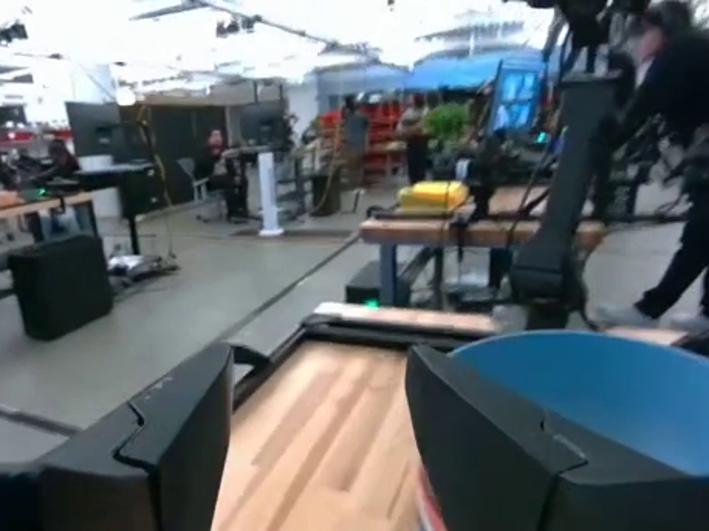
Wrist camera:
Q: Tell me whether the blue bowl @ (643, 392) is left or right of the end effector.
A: right
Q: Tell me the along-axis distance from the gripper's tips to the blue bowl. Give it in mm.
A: 146 mm
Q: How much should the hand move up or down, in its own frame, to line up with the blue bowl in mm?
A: 98 mm down
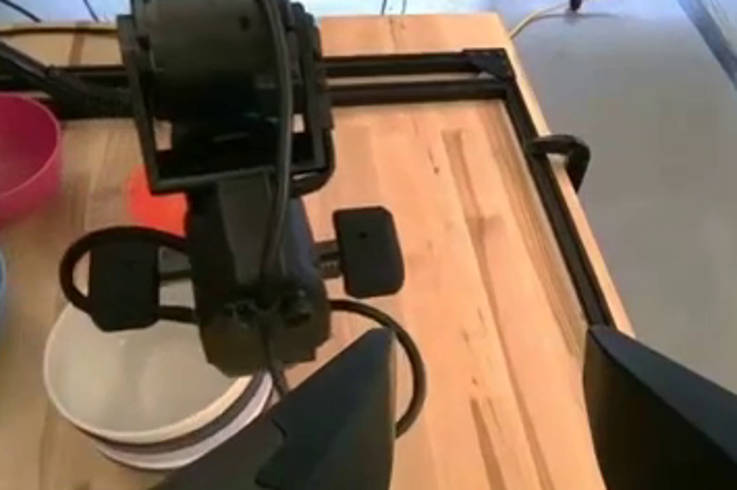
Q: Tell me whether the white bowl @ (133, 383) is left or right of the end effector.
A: left
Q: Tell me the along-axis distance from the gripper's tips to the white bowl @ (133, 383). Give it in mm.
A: 318 mm
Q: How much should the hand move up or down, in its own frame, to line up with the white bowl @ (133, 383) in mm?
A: 210 mm down
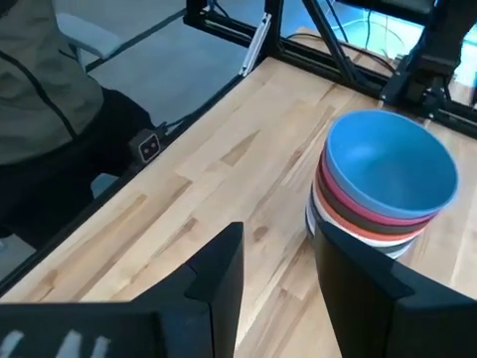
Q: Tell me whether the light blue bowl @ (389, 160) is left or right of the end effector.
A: right
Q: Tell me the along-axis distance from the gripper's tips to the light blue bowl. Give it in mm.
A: 306 mm
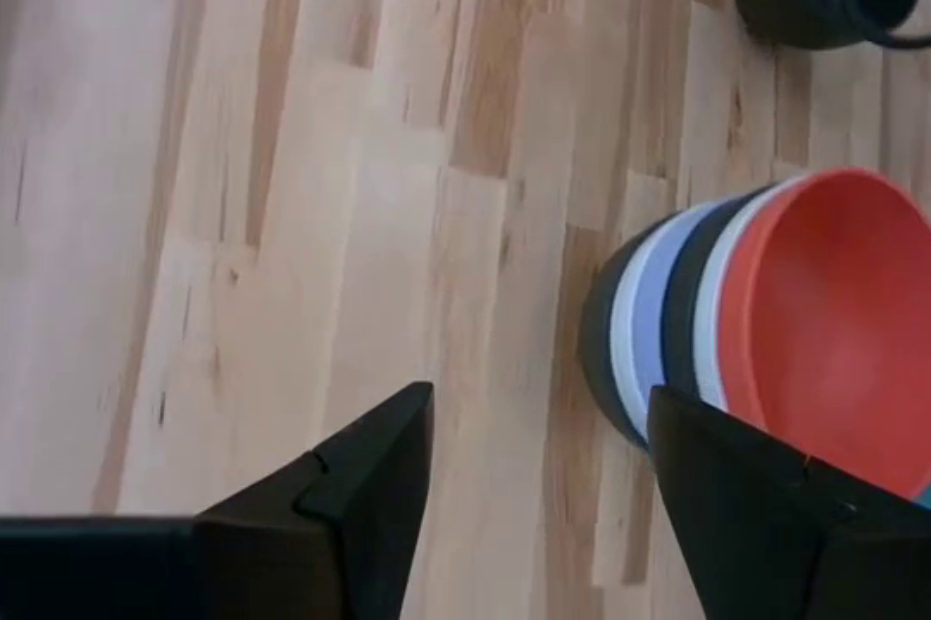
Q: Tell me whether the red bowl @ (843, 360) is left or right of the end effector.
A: right
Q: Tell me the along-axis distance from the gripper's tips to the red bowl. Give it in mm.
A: 180 mm
